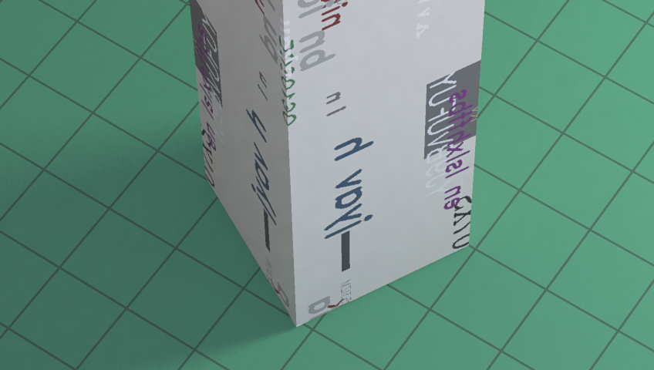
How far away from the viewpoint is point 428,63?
2.728 ft

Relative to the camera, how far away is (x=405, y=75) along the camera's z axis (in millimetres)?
830

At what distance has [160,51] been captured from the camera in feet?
3.240

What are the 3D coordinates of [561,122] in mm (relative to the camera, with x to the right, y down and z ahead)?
(83, -22, 969)

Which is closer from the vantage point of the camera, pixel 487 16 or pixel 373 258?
pixel 373 258

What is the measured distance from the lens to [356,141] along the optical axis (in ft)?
2.779

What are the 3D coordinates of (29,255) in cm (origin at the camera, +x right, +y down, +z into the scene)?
(-10.3, 2.4, 94.3)

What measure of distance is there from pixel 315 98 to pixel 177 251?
14.6 cm

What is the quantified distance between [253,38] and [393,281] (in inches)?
5.98

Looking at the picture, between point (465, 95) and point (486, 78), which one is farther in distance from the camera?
point (486, 78)

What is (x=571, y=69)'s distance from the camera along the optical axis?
0.981 meters

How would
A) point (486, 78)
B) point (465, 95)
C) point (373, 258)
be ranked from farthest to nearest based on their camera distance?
point (486, 78) > point (373, 258) > point (465, 95)

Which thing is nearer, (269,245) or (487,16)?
(269,245)

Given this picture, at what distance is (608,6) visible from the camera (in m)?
0.996

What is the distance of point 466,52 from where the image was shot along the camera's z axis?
83.8 centimetres

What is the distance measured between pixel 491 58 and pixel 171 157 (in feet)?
0.399

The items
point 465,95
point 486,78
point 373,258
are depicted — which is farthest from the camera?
point 486,78

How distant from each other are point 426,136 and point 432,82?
0.100ft

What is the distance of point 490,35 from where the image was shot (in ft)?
3.246

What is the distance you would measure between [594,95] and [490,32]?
0.045m

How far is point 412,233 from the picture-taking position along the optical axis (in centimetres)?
91.4

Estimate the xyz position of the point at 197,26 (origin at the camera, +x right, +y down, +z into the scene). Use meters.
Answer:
(-0.042, -0.051, 0.873)

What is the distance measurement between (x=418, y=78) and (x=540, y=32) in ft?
0.537
